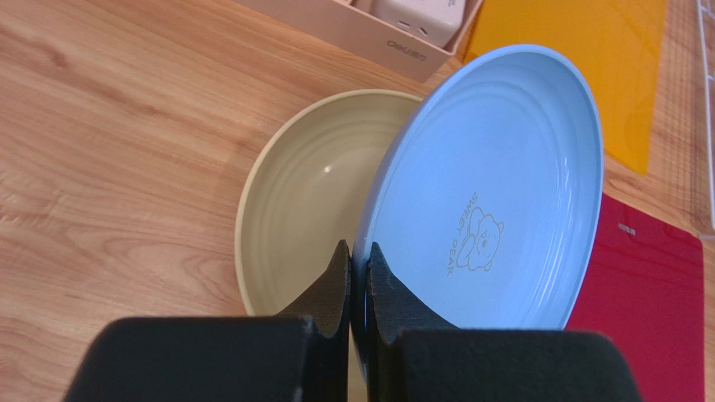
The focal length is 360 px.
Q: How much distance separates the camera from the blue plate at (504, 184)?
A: Close to 7.5 in.
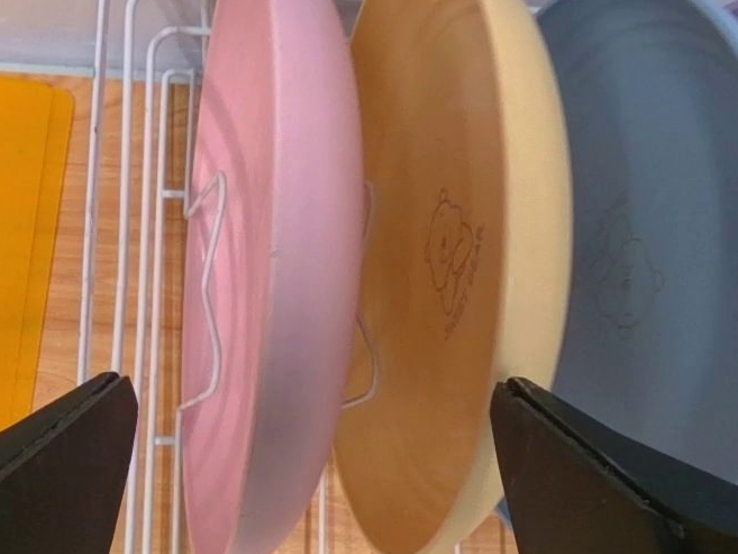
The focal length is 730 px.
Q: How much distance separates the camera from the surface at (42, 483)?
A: Close to 3.8 in.
